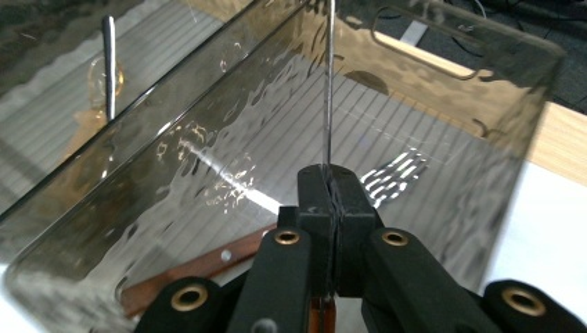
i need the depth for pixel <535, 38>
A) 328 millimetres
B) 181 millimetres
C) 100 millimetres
B
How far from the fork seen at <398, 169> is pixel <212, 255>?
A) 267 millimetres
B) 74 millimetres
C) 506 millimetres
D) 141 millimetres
D
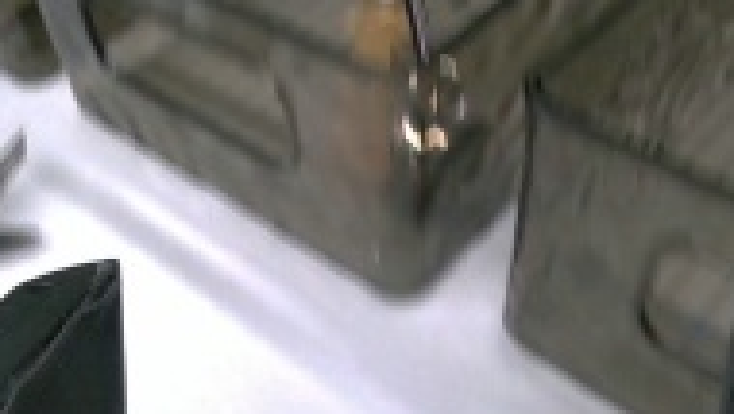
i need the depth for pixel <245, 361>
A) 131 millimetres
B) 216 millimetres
B
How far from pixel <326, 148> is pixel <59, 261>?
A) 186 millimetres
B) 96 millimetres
B
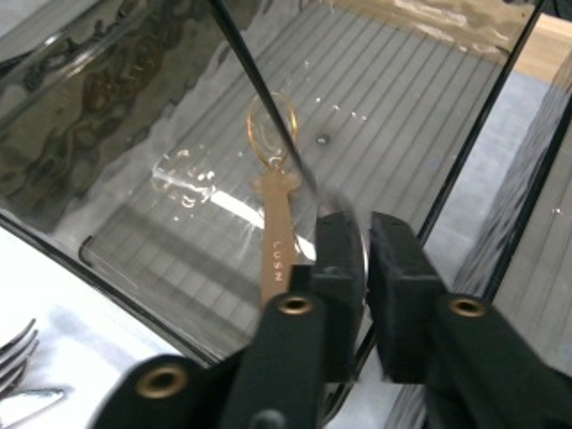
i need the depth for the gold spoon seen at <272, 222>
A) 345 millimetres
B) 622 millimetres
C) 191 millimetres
C
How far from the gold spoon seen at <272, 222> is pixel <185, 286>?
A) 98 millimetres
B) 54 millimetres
B
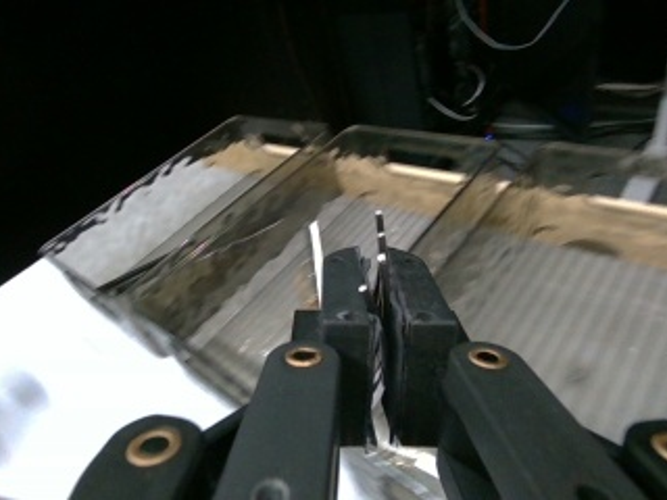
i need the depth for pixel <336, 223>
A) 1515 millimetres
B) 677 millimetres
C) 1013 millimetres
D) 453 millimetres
D
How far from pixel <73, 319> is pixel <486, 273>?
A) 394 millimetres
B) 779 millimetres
A
